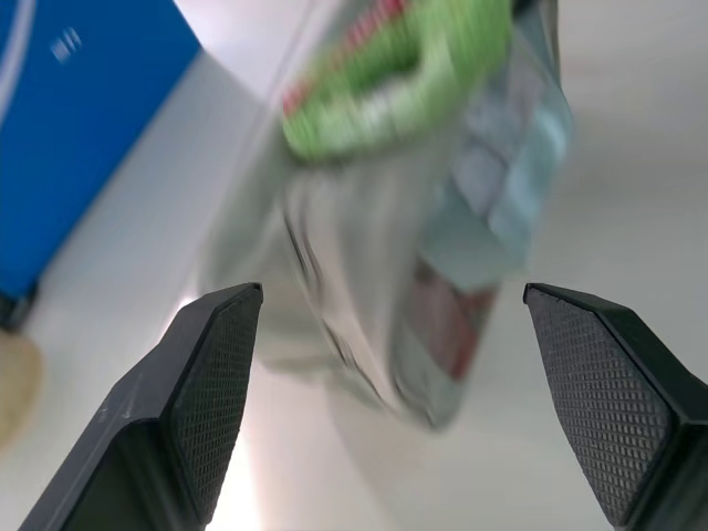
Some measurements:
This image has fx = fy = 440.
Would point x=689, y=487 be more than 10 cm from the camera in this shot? No
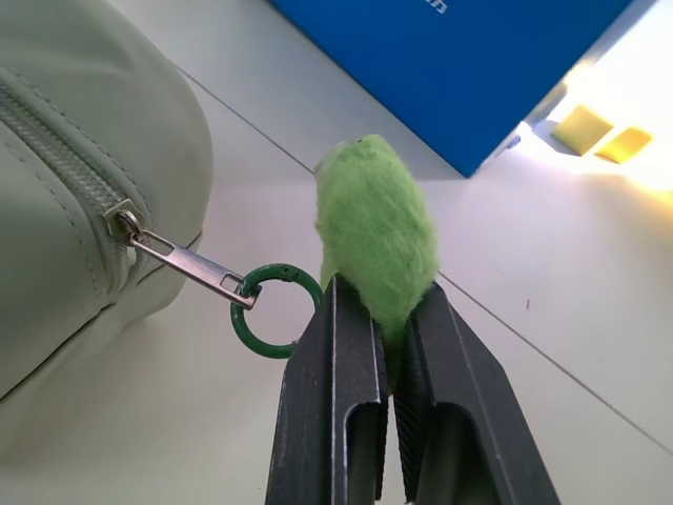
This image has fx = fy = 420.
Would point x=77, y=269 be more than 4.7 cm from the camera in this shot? Yes
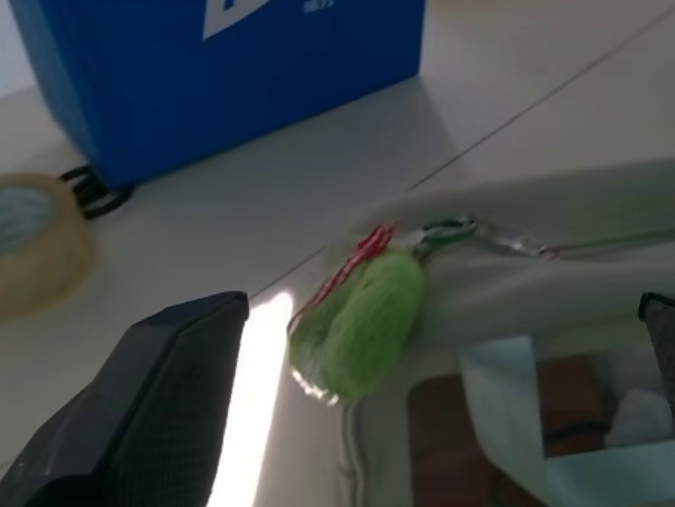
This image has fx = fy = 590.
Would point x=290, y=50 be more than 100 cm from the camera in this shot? No
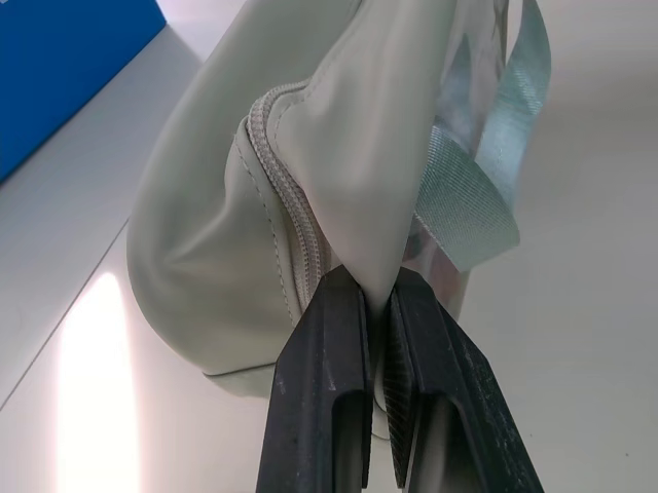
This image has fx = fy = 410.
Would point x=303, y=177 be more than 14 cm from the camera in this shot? No
